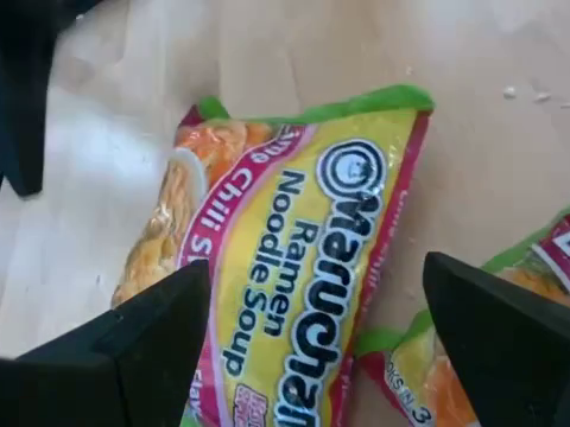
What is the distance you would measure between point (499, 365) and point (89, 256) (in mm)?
218

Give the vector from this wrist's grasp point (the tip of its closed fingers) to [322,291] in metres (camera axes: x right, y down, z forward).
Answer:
(0.001, 0.004, 0.007)

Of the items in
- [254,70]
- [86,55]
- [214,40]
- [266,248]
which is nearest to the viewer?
[266,248]

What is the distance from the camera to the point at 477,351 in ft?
0.289

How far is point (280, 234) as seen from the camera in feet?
0.408

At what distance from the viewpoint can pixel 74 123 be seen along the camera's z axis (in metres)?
0.296

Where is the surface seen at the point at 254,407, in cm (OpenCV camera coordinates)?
(-0.9, 5.8, 11.5)

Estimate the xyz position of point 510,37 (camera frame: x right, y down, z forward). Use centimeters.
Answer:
(8.8, -6.9, 14.9)

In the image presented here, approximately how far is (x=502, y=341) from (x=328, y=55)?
15.6 centimetres

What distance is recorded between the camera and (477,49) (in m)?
0.154

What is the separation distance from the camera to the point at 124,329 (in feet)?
0.218

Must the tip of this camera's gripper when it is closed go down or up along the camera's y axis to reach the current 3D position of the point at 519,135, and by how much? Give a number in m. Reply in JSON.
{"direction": "up", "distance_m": 0.046}

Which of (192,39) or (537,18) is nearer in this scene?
(537,18)

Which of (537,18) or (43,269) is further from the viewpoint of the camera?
(43,269)

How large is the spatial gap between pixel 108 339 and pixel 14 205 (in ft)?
0.973

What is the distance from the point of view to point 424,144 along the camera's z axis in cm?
15.1

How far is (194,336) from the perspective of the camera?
9.0 cm

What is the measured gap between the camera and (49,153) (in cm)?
29.8

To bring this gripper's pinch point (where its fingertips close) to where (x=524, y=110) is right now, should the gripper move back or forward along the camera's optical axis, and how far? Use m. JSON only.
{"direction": "forward", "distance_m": 0.028}

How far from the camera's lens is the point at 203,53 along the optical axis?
24.5 cm

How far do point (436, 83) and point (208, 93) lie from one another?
13.0 cm

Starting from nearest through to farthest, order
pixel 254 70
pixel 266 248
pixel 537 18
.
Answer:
1. pixel 266 248
2. pixel 537 18
3. pixel 254 70

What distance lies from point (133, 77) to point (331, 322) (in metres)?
0.242

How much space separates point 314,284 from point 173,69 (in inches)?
7.83

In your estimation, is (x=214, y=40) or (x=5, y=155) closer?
(x=5, y=155)

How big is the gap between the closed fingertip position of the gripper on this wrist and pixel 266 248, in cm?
2.4

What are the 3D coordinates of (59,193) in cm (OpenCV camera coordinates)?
(-15.8, -1.4, 26.9)
